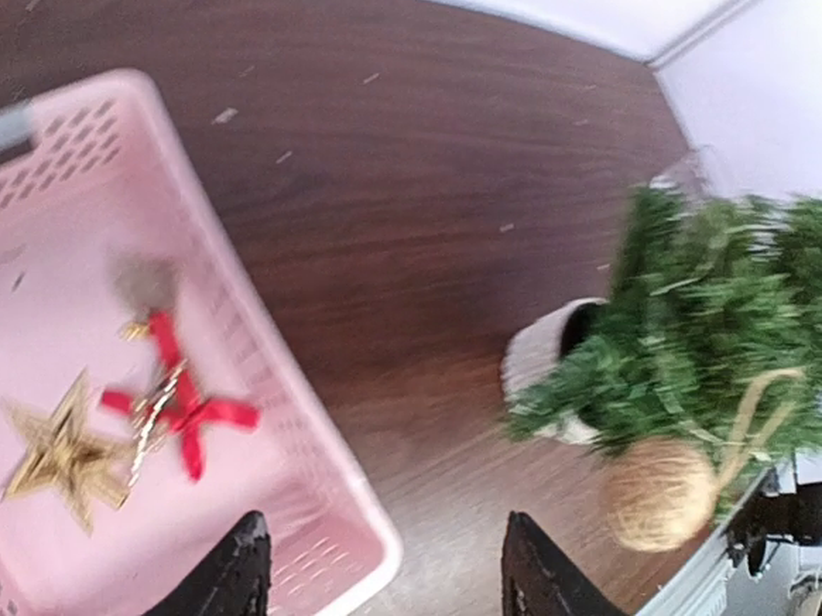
Where does the wicker ball sit laterally compared with the fingertips?
Answer:
Right by 114 millimeters
left or right of the gripper, the gold glitter star near (69, 459)?
Answer:
Left
Along the tool's pointing axis, how far past the tip is the gold glitter star near (69, 459)?
Answer:
Around 95 millimeters
